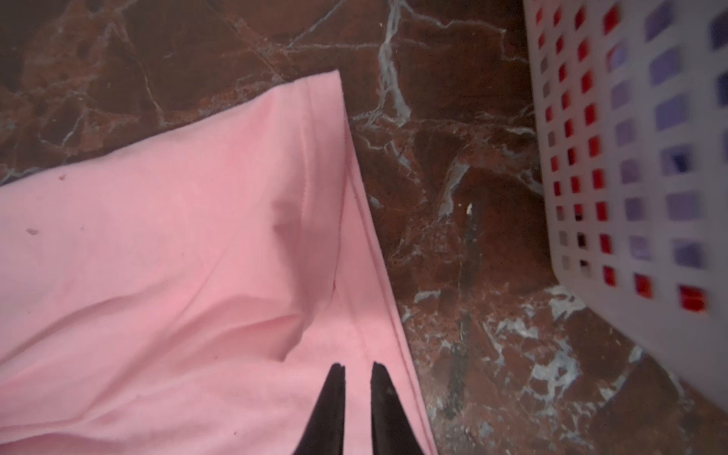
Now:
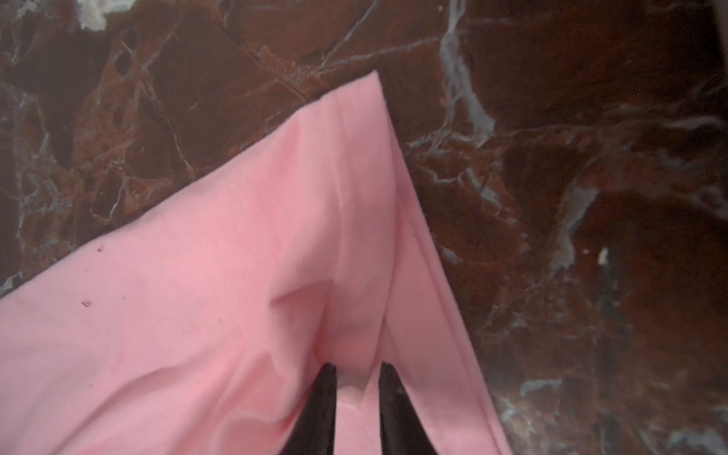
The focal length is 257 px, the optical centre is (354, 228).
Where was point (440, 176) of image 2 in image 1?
[372, 144]
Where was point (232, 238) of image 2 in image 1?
[198, 173]
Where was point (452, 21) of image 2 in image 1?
[388, 36]
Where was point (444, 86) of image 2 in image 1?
[379, 80]
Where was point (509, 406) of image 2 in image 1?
[406, 311]
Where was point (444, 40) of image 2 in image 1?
[382, 47]
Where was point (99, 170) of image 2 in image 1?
[55, 97]
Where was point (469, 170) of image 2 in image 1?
[392, 142]
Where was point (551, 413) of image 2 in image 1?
[432, 314]
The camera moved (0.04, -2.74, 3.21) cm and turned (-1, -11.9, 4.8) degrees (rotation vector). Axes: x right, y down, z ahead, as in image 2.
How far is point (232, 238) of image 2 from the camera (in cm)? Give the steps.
Same point in image 1: (198, 173)
Lens distortion: small
Without the rotation = (198, 173) rotated by (1, 11.9, -4.8) degrees = (260, 184)
Disparity in y = 184 − 238 = -54 px
Pixels from centre = 184 − 228 = -44 px
Depth = (focal length × move down − pixels from centre × move ahead) / disparity = (257 × (-2.74) − (-44) × 3.21) / (-54) = (-704.18 − (-141.24)) / (-54) = -562.94 / (-54) = 10.4 cm
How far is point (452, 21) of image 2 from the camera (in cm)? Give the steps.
Same point in image 1: (388, 36)
Lens distortion: small, but non-square pixels can throw off triangulation
Depth by eye ≈ 9.8 cm
